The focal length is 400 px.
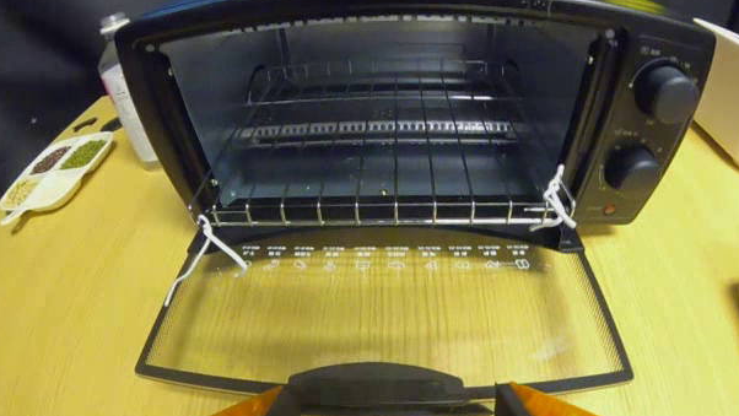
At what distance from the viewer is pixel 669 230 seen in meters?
0.283

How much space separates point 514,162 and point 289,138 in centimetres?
19.2

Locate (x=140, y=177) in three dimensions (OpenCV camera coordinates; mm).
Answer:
(-248, -42, 385)

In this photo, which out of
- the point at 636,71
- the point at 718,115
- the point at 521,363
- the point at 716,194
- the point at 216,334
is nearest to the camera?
the point at 636,71

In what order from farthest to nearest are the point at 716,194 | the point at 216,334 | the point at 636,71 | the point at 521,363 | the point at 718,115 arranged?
the point at 718,115
the point at 716,194
the point at 216,334
the point at 521,363
the point at 636,71

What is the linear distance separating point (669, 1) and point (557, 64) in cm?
68.7

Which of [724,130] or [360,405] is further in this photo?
[724,130]

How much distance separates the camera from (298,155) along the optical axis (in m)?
0.345

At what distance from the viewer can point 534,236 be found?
0.855ft

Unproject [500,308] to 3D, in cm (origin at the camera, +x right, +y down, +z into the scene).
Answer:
(8.3, 7.3, 23.8)

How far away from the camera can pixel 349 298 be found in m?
0.255

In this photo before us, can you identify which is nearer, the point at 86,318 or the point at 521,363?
the point at 521,363

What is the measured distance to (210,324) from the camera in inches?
9.86

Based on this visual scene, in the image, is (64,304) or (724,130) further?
(724,130)

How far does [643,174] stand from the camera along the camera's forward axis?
0.696 ft

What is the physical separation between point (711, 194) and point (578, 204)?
0.230 m

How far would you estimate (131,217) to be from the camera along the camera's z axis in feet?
1.118

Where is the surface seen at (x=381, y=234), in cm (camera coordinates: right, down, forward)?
(0.8, 2.2, 29.2)

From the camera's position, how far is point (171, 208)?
1.121 feet

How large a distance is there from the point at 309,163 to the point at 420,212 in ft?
0.413

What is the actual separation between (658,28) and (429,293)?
0.233 metres

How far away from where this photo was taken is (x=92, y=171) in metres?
0.414

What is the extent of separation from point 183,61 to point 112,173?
0.882ft
